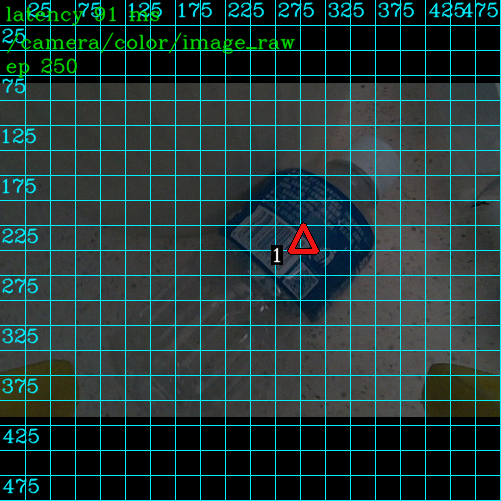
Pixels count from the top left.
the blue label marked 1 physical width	57 mm
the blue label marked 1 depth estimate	142 mm
